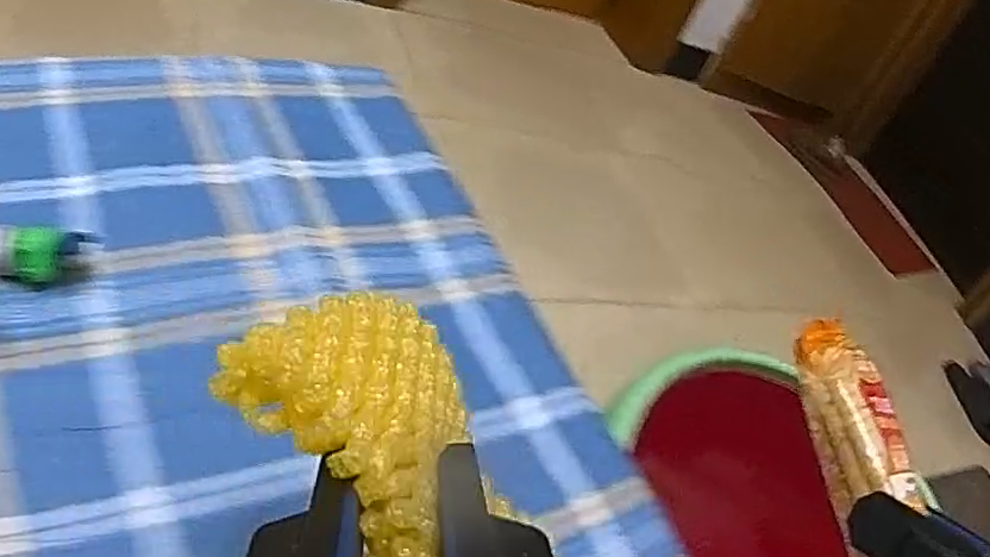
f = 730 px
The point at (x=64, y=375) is 0.0cm above the work surface.
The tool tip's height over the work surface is 10.5cm.
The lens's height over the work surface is 21.6cm.
